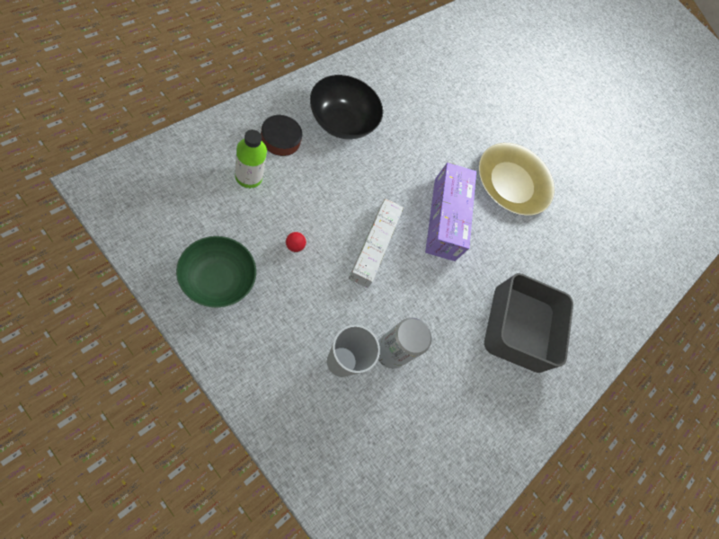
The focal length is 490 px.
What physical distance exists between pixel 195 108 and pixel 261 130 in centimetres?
120.3

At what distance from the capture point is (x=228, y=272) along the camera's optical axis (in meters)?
0.902

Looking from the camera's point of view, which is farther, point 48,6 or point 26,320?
point 48,6

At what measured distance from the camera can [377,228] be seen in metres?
0.983

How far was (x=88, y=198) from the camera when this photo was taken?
88.9 centimetres

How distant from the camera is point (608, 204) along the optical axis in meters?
1.229

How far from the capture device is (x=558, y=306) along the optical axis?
1040 millimetres

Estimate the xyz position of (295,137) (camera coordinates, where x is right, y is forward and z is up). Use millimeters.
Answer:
(-133, 1014, 272)

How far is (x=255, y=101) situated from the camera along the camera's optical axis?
106.4 cm

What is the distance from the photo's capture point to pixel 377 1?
256.8cm

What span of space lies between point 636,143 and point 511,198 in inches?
19.07

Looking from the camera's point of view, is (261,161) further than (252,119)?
No

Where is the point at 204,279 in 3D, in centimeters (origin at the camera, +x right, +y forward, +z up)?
(-28.0, 88.5, -1.9)

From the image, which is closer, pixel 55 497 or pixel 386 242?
pixel 386 242

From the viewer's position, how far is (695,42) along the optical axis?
1.609 metres

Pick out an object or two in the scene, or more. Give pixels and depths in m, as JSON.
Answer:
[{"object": "box", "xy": [451, 212], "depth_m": 1.006}, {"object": "bowl", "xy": [345, 107], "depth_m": 1.118}, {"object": "ball", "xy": [296, 242], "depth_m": 0.923}]

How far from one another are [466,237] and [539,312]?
238mm

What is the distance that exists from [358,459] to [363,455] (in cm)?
1.1
